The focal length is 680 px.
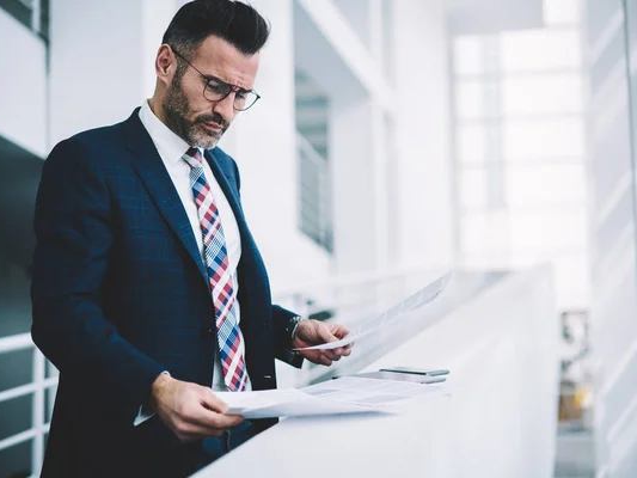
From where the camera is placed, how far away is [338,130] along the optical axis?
6.08m

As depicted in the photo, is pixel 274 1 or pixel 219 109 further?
pixel 274 1

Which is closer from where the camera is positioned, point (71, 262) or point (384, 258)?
point (71, 262)

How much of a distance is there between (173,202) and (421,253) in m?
7.40

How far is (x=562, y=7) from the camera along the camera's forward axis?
11.3m

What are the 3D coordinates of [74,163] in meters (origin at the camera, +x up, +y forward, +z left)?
(0.11, 1.00, 0.36)

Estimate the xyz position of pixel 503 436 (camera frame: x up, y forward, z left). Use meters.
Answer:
(-0.39, 1.34, -0.36)

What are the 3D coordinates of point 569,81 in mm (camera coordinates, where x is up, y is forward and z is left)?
(2619, 11439, -4182)

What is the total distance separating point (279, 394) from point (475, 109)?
11.7 m

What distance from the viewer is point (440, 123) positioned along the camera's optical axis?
31.9 feet

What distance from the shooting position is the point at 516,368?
169 cm

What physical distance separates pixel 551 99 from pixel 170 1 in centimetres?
1018

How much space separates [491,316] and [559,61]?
1087 cm

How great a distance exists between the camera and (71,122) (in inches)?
92.0

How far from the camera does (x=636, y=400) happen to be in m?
2.40

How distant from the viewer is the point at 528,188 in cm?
1162

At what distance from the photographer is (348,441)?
72cm

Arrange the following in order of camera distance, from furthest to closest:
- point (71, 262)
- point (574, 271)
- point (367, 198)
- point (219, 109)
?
point (574, 271)
point (367, 198)
point (219, 109)
point (71, 262)

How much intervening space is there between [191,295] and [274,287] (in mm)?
2170

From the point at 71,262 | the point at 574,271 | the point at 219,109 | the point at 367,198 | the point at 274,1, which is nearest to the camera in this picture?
the point at 71,262

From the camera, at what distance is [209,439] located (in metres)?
1.05

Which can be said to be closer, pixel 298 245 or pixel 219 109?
pixel 219 109

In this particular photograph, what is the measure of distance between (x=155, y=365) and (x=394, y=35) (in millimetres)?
6785
